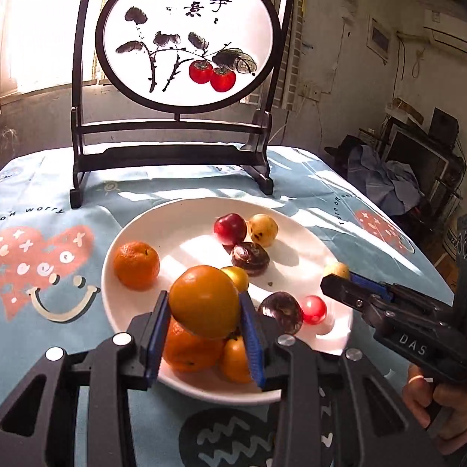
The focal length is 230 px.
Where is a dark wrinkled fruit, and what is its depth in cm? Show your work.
Pixel: (248, 255)
Endpoints: (234, 247), (266, 268)
Apparent size = √((266 - 234)² + (268 - 247)²) = 38 px
Real size ≈ 4.3 cm
Distance = focal length × real size / apparent size = 230 × 4.3 / 38 = 26.0 cm
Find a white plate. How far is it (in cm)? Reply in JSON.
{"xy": [177, 229], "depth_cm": 28.4}
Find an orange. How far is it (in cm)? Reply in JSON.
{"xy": [204, 296], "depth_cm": 10.1}
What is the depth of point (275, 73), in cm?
33.0
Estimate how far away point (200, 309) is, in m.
0.099
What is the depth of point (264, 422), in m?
0.135
